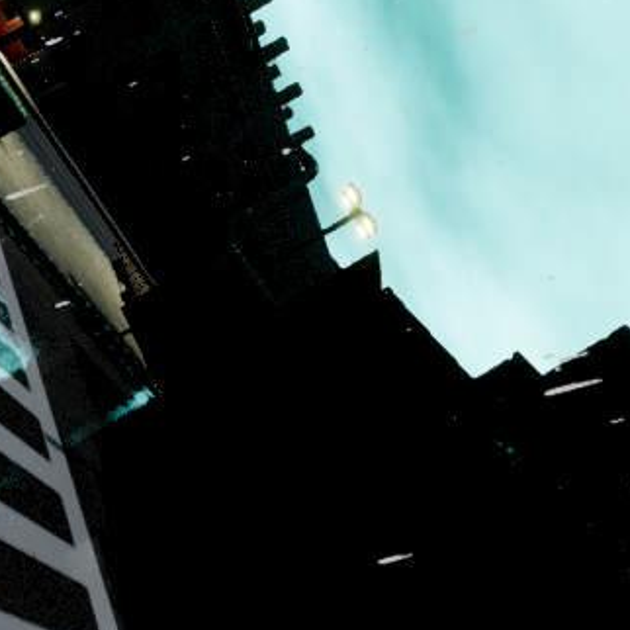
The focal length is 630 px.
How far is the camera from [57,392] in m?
10.2

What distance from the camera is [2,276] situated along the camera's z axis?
11.4 m

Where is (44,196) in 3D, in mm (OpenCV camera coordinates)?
(-8409, -3393, 20484)

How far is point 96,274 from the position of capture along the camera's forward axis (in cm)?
2134

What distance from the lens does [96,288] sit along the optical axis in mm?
19459

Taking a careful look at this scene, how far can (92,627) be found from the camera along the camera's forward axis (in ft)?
20.2

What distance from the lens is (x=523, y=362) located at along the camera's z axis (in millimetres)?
13535

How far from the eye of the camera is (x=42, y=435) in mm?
8302

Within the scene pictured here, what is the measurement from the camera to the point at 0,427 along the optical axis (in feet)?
23.8

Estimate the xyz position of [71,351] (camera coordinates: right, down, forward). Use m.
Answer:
(-4.95, 0.86, 12.83)

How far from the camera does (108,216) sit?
45620 millimetres
